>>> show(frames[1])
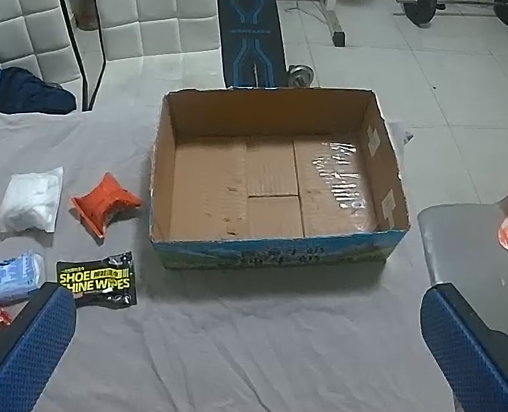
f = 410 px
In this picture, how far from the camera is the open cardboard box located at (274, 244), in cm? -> About 51.1 centimeters.
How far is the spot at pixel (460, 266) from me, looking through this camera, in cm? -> About 84.7 centimeters.
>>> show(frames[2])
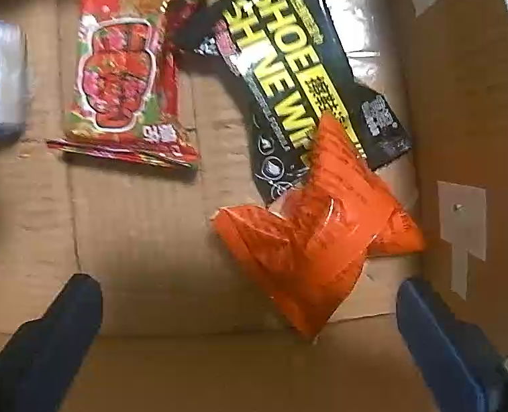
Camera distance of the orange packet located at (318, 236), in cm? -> About 19.9 centimeters.
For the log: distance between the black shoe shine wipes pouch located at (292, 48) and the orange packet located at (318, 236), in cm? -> About 10.2 centimeters.
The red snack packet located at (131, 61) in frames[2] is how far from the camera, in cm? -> About 21.2 centimeters.
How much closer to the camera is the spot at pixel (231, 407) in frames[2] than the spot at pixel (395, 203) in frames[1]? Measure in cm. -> 36.8 centimeters.
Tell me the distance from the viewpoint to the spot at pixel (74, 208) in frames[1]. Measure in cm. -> About 62.8 centimeters.
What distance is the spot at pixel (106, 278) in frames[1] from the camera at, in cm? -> About 57.1 centimeters.
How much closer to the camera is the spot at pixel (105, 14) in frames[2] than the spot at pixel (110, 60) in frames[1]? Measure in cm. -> 95.3 centimeters.
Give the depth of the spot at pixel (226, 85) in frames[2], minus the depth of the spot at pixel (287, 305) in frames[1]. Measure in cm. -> -31.5 centimeters.
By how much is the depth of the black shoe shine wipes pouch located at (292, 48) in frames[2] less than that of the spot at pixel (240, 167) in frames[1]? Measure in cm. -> 44.3 centimeters.
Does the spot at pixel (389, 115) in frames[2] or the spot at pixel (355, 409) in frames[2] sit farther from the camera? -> The spot at pixel (389, 115) in frames[2].
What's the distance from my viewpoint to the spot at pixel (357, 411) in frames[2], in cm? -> About 16.3 centimeters.
